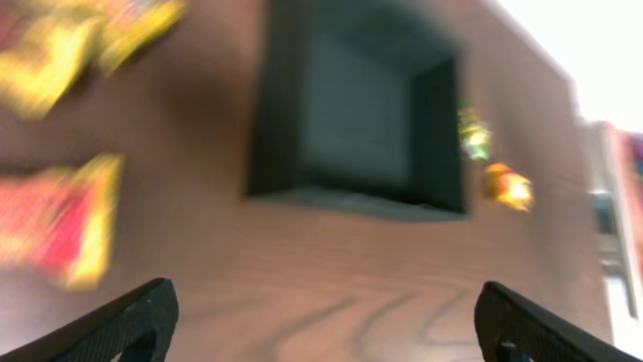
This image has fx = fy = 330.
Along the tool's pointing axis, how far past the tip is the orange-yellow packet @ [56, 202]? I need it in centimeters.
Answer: 6.9 cm
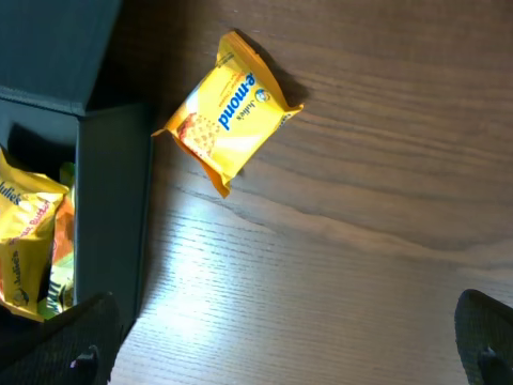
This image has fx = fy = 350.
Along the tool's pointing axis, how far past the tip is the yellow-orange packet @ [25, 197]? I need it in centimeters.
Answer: 11.7 cm
